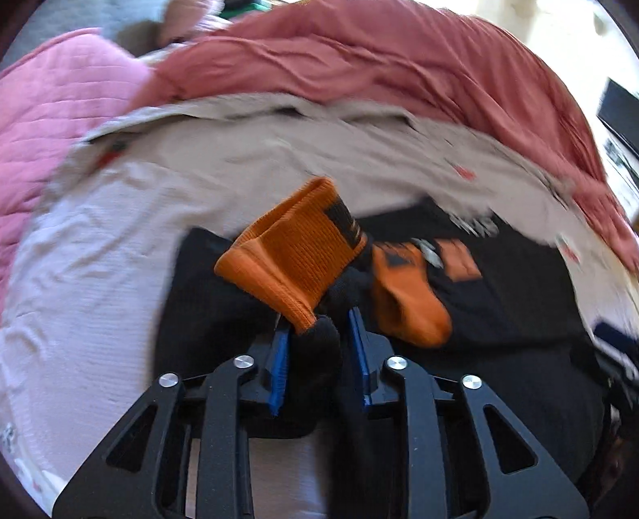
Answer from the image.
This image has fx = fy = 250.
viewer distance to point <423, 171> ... 13 inches
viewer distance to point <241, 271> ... 4 inches
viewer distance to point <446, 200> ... 12 inches
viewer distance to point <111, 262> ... 7 inches
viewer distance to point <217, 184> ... 10 inches
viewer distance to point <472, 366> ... 6 inches
